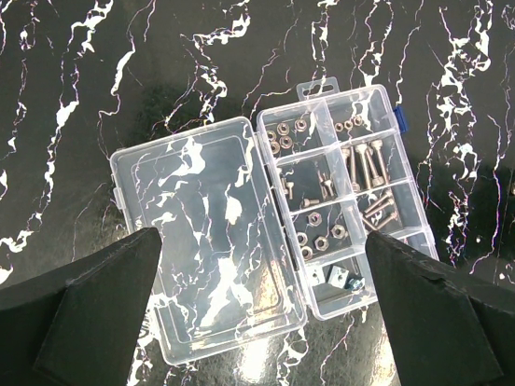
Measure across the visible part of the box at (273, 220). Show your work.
Actual size ~ 21.1 cm
Edge pixels: (242, 117), (305, 321)
Size in pixels = sqrt((305 - 242)**2 + (321 - 117)**2) = 214 px
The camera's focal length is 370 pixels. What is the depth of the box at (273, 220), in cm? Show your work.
Distance = focal length * actual size / size in pixels = 370 * 21.1 / 214 = 36.5 cm
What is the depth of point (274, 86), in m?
0.379
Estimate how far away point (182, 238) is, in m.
0.347
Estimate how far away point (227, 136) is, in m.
0.364
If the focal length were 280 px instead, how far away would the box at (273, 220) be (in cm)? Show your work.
Distance = focal length * actual size / size in pixels = 280 * 21.1 / 214 = 27.6 cm
